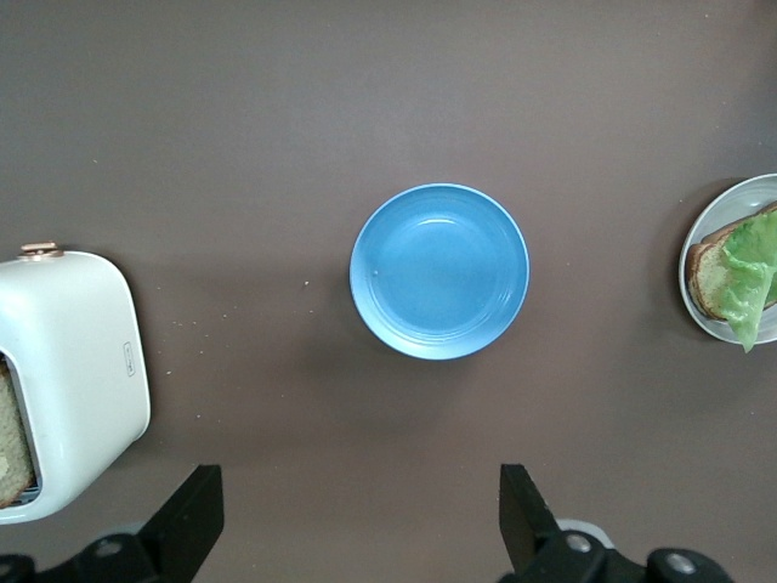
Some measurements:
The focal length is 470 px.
Operator: Trimming a strip off just one side edge, which side, left or right, would you crop to cut out the bread slice at [705, 270] but keep the toaster at [71, 349]? Format: JSON
Robot: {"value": "right"}
Operator: Turn this photo 90° to the right: does the toaster at [71, 349] end up below or above the bread slice at [705, 270]? Format: JSON
Robot: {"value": "above"}
